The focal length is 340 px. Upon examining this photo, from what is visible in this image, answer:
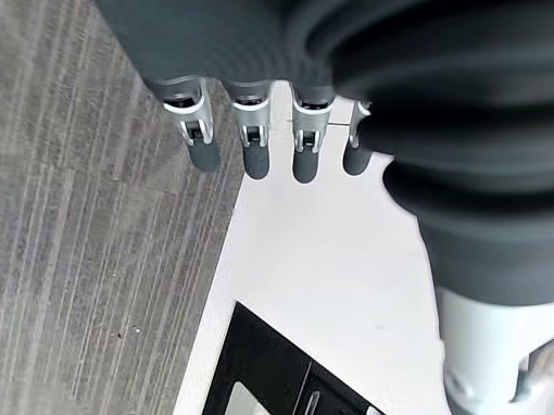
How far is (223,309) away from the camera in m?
0.760

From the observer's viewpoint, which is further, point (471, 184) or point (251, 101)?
point (251, 101)

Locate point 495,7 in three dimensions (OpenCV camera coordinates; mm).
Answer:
(22, -20, 34)

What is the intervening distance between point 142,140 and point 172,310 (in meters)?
0.362

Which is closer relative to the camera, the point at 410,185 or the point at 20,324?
the point at 410,185

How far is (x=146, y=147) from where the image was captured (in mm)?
647

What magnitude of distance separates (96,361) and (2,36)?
56.2 cm

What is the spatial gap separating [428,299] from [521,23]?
1.457 feet

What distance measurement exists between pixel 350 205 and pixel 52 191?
476 mm

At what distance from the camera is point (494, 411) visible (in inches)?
2.39

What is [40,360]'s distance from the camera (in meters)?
0.622

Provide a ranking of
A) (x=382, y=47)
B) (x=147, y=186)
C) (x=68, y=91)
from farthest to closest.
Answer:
(x=147, y=186) > (x=68, y=91) > (x=382, y=47)

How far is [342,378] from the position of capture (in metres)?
0.488

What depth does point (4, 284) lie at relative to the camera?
1.866 feet

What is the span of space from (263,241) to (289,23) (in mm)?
656

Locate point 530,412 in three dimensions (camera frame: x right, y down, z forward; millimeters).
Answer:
(262, 211, 306)

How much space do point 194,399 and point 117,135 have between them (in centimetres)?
59.4

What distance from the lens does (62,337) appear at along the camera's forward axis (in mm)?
635

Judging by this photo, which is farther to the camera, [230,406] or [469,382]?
[230,406]

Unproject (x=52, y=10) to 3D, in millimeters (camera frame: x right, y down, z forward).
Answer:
(-312, -274, 536)

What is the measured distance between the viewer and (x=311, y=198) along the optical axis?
62.0 cm

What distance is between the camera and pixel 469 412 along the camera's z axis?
64mm

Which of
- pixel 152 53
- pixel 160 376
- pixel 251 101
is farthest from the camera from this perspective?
pixel 160 376
